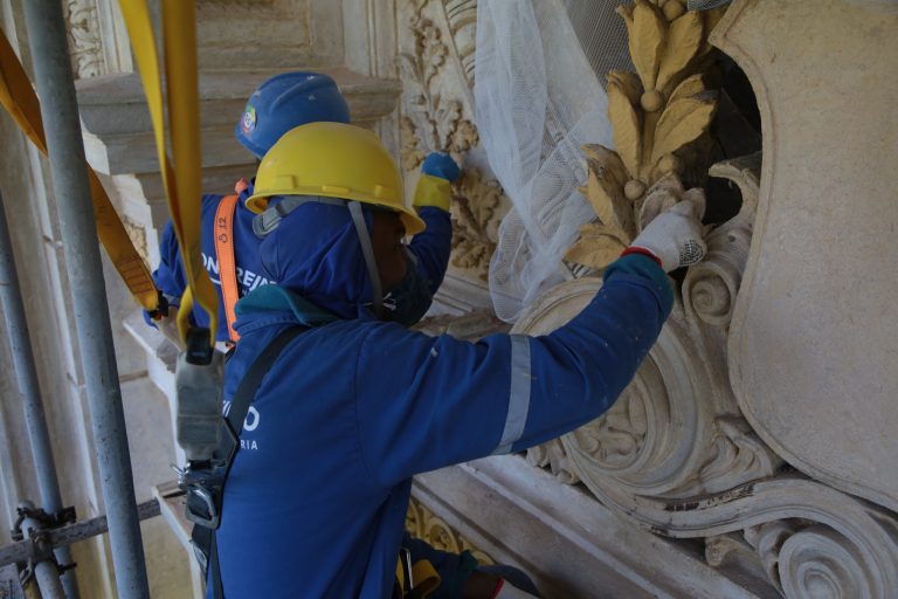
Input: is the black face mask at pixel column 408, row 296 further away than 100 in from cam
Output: no
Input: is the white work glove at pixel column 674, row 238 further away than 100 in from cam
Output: no
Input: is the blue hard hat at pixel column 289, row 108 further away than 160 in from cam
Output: no
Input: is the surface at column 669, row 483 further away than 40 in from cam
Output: yes
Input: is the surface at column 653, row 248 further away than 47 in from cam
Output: yes
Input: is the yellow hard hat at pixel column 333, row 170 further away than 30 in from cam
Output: yes
